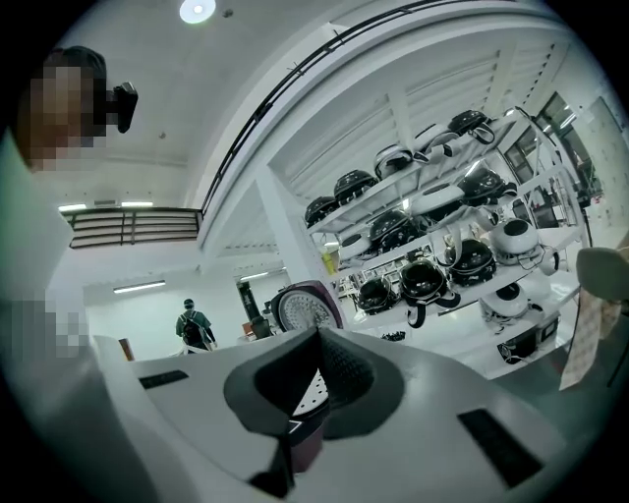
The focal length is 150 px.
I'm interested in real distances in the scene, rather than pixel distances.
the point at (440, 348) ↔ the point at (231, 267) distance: 5.27 m.
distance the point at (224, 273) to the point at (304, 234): 4.15 m.
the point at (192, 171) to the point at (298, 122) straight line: 4.06 m.
